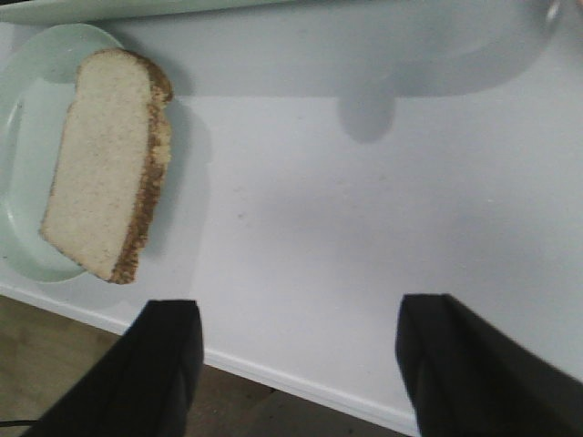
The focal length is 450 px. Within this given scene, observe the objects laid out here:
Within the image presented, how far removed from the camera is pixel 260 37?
10.88 inches

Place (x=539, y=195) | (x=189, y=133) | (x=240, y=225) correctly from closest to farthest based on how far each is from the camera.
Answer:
(x=539, y=195) → (x=240, y=225) → (x=189, y=133)

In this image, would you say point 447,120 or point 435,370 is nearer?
point 435,370

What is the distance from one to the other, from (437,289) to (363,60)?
12.7 cm

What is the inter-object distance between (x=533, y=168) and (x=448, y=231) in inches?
1.83

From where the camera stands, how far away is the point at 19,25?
1.263ft

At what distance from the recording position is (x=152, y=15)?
0.301m

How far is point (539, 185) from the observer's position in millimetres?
204

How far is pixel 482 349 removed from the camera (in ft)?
0.269

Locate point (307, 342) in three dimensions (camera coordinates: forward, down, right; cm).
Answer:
(24.6, 7.4, 1.0)

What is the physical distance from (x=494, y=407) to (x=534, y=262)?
5.91 inches

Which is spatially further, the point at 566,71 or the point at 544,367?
the point at 566,71

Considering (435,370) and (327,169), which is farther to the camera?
(327,169)

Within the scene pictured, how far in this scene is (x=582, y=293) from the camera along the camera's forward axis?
0.193 m

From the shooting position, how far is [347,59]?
0.251 m

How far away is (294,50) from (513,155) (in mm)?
134

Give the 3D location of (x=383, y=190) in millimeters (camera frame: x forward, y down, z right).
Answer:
(235, -9, 50)

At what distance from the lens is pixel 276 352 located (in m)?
0.253

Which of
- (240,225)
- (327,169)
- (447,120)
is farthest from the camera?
(240,225)

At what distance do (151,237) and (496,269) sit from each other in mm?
208

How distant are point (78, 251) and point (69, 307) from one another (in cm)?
7.6

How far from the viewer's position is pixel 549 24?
0.686ft

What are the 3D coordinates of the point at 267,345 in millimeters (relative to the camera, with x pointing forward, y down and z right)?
(256, 78, -12)
